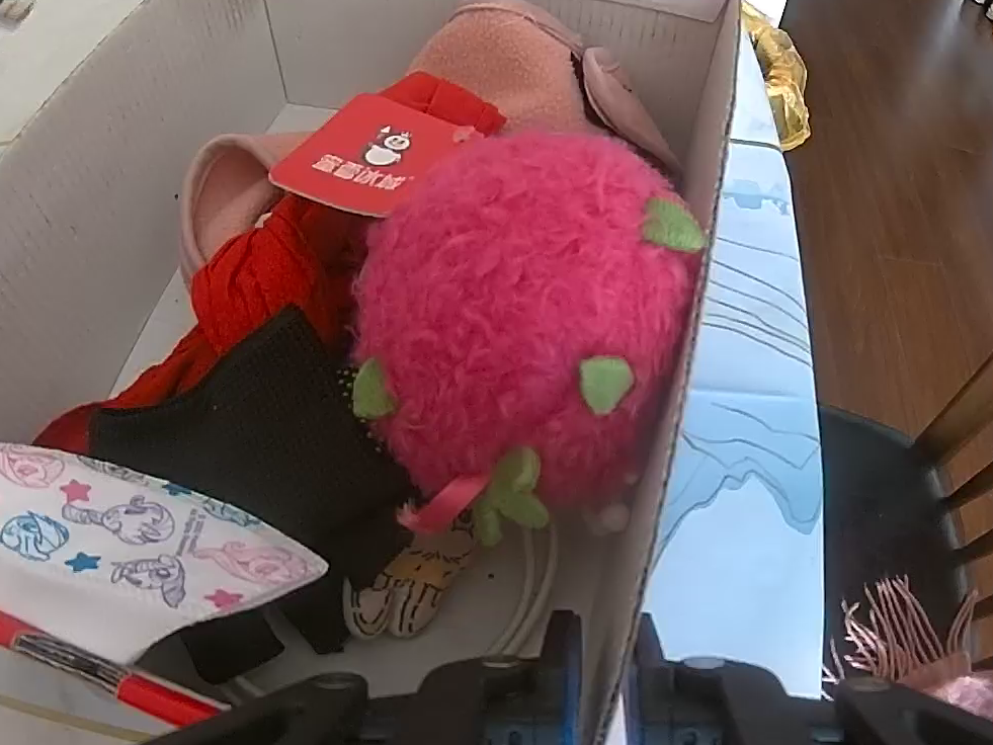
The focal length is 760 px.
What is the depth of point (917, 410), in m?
1.171
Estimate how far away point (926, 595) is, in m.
0.586
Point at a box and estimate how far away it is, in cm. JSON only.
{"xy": [49, 292], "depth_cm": 19.9}
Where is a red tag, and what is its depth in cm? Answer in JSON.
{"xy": [375, 146], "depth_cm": 18.9}
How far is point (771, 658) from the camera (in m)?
0.239
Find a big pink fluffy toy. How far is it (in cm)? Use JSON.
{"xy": [526, 292], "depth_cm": 14.7}
